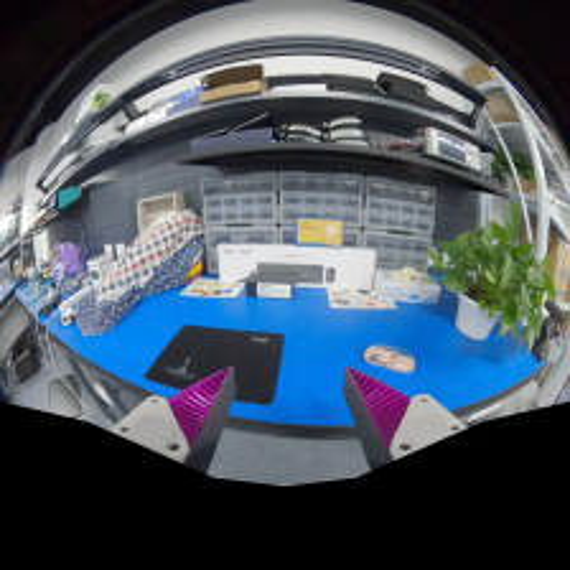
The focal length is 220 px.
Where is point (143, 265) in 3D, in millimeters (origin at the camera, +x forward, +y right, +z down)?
(656, -490, -63)

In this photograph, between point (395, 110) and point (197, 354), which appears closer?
point (197, 354)

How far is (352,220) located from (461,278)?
41.5cm

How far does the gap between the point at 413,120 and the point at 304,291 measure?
819mm

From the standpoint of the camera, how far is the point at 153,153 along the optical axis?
2.774ft

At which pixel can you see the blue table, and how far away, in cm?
[306, 344], 47.1 cm

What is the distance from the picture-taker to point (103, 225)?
1.050 meters

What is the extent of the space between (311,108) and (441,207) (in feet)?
2.285

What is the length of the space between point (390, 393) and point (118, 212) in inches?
58.16

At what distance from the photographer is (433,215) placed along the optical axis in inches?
25.93

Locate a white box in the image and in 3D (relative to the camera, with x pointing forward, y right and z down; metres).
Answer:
(281, 263), at (0.738, -0.015, -0.069)

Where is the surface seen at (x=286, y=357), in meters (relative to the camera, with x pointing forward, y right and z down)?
(0.432, 0.001, 0.147)

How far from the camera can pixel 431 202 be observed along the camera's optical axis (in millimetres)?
643

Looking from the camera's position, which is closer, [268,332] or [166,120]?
[268,332]

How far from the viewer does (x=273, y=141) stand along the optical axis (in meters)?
0.591

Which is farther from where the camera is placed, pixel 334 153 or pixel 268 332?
pixel 334 153

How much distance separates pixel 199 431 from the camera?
0.077 m

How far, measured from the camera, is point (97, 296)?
557 mm

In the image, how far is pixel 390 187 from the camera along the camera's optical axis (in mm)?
647

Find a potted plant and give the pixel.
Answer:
(497, 271)
